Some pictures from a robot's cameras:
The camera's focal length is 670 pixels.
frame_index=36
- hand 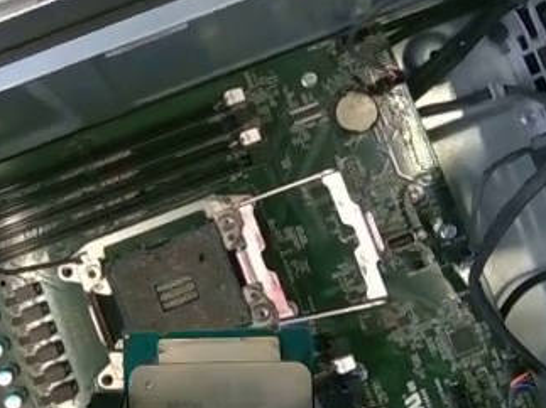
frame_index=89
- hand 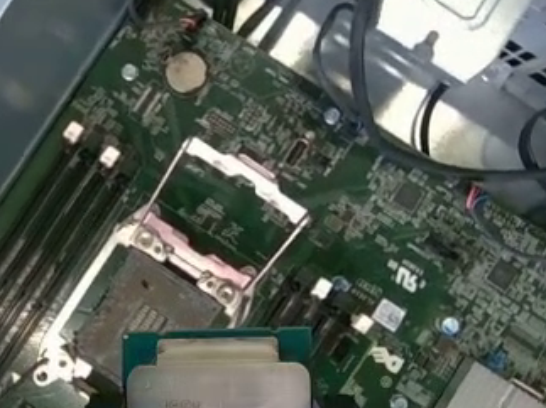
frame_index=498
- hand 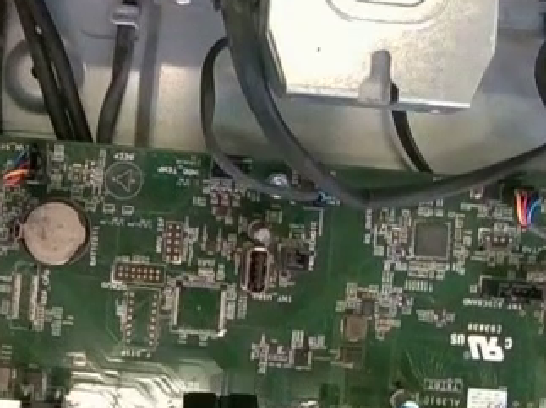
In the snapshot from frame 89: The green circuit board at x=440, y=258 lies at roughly 13.3 in from the camera.
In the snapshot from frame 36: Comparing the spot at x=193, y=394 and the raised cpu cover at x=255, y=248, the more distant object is the raised cpu cover at x=255, y=248.
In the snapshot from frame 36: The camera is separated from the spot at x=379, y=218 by 13.4 in.
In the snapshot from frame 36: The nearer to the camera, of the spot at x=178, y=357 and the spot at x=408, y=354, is the spot at x=178, y=357.
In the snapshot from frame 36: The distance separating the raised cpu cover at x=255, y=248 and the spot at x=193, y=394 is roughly 6.6 in.
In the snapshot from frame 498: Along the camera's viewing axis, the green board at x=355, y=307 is 8.9 in out.
